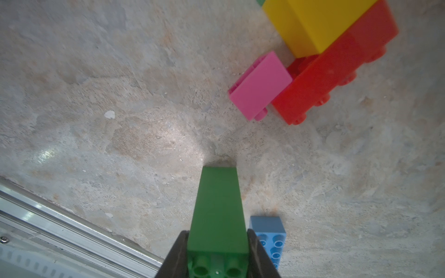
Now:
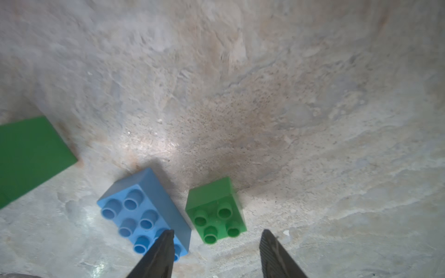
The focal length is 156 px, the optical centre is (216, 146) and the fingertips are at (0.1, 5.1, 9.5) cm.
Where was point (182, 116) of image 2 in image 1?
[319, 203]
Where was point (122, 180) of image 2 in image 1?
[258, 218]
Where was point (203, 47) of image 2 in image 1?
[356, 182]
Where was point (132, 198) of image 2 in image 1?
[282, 241]
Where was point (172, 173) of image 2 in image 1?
[289, 225]
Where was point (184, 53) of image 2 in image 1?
[346, 180]
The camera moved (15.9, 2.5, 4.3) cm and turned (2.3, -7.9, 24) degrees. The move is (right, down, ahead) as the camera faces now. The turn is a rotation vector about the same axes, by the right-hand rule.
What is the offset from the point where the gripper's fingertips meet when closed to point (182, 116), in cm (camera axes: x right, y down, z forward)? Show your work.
Same point in image 1: (319, 203)
Lens distortion: small
With the camera's turn undone = (319, 203) rotated by (-2.3, 7.9, -24) degrees = (373, 159)
Shift in x = 373 − 182 = 191 px
Pixels from centre = 373 − 216 = 157 px
Depth = (focal length × move right − pixels from centre × move ahead) / shift = (156 × 15.9 − 157 × 4.3) / 191 = (2480.4 − 675.1) / 191 = 1805.3 / 191 = 9.5 cm
Right of the camera = (x − centre x) × depth / focal length = (182 − 216) × 9.5 / 156 = -2.1 cm
Down from the camera = (y − centre y) × depth / focal length = (116 − 146) × 9.5 / 156 = -1.8 cm
Offset = (right, down, depth) − fingertips = (-2.1, -1.8, 9.5) − (0.1, 5.1, 9.5) = (-2.2, -6.9, 0.0) cm
Between the fingers? no
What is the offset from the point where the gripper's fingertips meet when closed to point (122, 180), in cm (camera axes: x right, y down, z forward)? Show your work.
Same point in image 1: (258, 218)
Lens distortion: small
With the camera's turn undone = (258, 218) rotated by (-2.3, 7.9, -24) degrees = (312, 200)
Shift in x = 312 − 122 = 190 px
Pixels from centre = 312 − 216 = 96 px
Depth = (focal length × move right − pixels from centre × move ahead) / shift = (156 × 15.9 − 96 × 4.3) / 190 = (2480.4 − 412.8) / 190 = 2067.6 / 190 = 10.9 cm
Right of the camera ≈ -6.5 cm
Down from the camera ≈ 2.2 cm
Offset = (right, down, depth) − fingertips = (-6.5, 2.2, 10.9) − (0.1, 5.1, 9.5) = (-6.6, -2.9, 1.4) cm
Between the fingers? no
